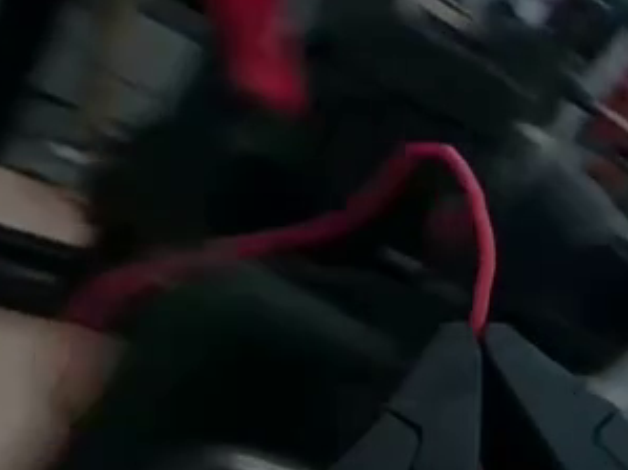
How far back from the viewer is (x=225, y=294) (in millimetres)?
108

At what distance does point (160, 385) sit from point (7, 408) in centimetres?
41.1

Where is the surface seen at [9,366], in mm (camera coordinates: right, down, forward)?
(-206, 90, 499)

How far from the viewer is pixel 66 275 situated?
575 mm

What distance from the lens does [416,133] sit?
0.645 ft

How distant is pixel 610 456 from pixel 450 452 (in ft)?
0.049

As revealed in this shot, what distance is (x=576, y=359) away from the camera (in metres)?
0.165

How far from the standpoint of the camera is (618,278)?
0.156 meters

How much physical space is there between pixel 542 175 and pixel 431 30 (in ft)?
0.176

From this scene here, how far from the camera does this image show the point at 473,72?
0.191 metres

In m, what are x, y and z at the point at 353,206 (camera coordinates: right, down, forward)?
(0.012, -0.008, 0.201)

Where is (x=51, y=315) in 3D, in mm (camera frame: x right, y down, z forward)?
(-197, 62, 553)

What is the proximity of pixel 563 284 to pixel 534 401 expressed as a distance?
89 millimetres

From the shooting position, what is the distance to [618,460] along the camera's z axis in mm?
59

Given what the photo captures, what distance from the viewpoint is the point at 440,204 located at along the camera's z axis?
0.196m

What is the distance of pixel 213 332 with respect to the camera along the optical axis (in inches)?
4.29
